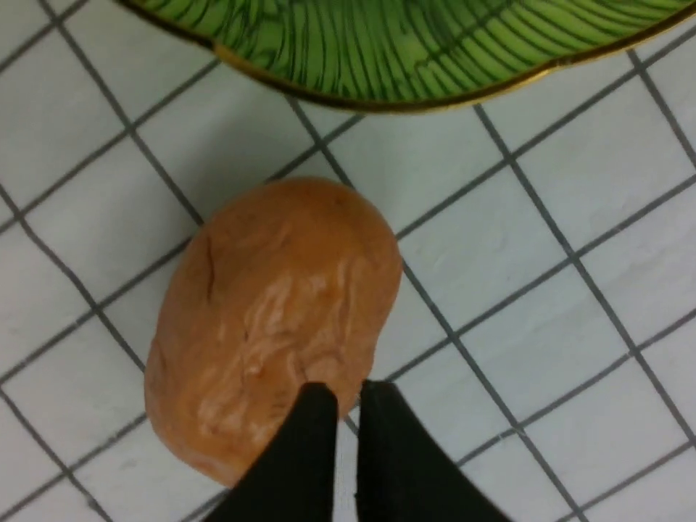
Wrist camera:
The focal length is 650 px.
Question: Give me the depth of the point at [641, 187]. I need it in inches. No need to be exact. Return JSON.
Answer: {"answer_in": 9}

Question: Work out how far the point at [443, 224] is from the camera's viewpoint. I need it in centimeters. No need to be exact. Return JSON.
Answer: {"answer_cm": 22}

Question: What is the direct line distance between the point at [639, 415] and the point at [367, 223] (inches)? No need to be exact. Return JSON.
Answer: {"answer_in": 5}

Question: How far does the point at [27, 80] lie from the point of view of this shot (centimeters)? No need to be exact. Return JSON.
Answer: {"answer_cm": 21}

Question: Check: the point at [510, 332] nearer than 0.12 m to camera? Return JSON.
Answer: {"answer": false}

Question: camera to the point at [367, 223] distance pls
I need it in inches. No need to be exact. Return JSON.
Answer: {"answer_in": 7}

